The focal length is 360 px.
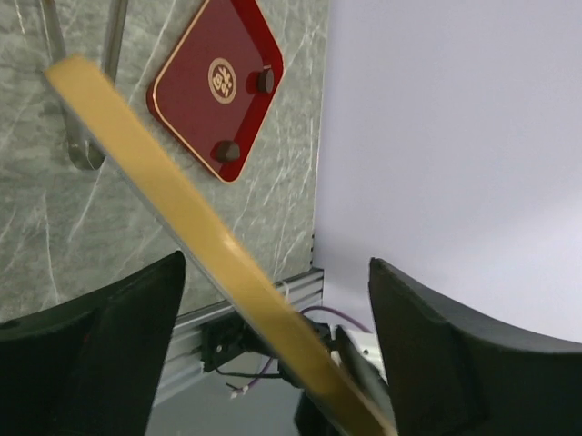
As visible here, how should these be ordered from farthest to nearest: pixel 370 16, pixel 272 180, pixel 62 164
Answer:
pixel 370 16
pixel 272 180
pixel 62 164

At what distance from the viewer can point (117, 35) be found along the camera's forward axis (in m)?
0.33

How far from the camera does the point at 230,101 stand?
0.48m

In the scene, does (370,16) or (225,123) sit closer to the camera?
(225,123)

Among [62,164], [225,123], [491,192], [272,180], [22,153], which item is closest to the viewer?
[22,153]

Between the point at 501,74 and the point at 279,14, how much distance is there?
1.326 ft

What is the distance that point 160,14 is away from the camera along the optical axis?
14.67 inches

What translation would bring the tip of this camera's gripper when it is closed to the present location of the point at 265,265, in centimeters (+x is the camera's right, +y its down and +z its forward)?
(-3.4, 5.9, 45.5)

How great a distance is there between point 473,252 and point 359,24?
52.3 cm

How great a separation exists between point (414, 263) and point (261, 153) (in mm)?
384

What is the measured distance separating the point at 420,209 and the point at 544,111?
261 mm

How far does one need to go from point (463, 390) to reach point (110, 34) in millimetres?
387

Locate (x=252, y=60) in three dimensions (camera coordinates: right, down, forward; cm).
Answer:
(-5.4, -23.2, 51.3)

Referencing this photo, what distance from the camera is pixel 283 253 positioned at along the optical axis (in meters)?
0.65

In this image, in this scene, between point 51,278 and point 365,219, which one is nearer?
point 51,278

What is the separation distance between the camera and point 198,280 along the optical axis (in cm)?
46.4

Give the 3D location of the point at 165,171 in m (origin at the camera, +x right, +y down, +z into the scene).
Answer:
(-0.039, -0.015, 0.110)

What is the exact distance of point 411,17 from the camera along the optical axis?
700 millimetres

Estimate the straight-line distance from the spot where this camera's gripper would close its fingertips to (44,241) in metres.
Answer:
0.25

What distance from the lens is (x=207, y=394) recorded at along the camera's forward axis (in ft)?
1.64

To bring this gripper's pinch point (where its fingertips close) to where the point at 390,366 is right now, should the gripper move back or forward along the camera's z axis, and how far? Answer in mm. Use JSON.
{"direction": "back", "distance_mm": 37}

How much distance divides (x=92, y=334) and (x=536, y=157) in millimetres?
717

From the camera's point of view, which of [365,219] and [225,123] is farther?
[365,219]

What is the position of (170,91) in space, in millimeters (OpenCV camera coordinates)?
(-132, -143, 391)

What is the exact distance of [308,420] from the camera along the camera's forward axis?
0.646 feet

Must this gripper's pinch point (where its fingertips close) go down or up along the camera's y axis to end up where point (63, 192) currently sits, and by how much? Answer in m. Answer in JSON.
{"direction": "up", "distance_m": 0.042}

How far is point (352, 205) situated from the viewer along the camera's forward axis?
30.49 inches
